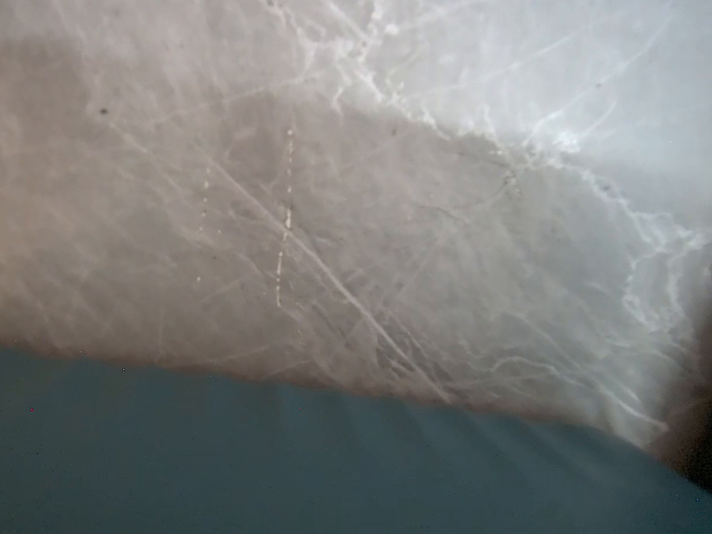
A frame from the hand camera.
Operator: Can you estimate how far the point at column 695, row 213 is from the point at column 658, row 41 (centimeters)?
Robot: 4.2
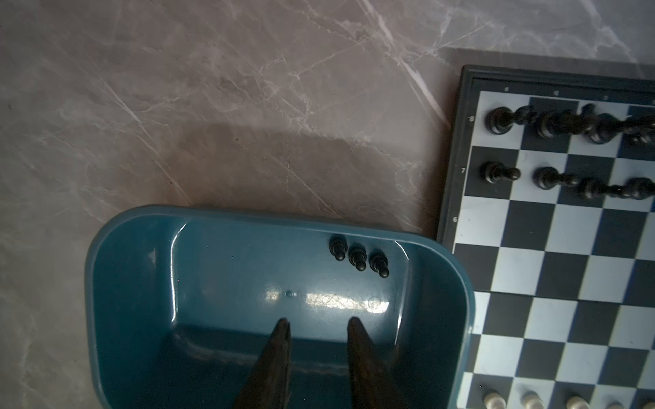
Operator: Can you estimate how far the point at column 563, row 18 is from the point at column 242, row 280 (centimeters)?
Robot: 32.6
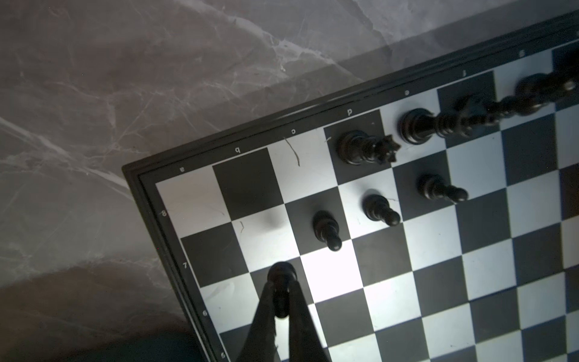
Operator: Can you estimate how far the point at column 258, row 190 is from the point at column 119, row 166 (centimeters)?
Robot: 10.1
